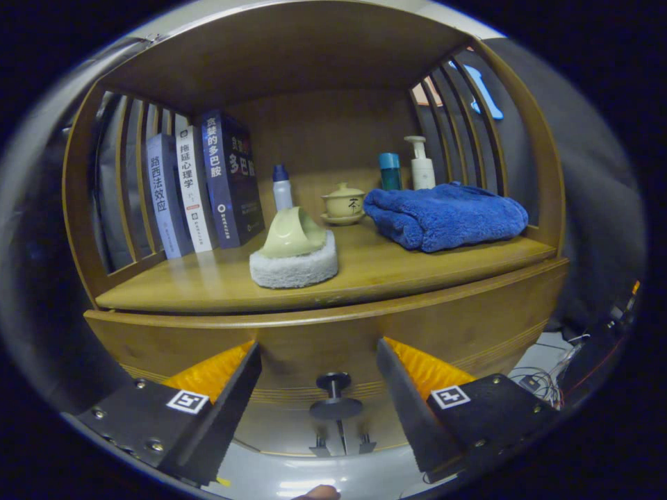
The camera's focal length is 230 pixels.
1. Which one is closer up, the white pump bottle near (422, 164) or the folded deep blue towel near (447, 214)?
The folded deep blue towel.
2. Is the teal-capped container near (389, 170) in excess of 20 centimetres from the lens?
Yes.
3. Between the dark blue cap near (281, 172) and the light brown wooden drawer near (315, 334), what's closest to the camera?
The light brown wooden drawer.
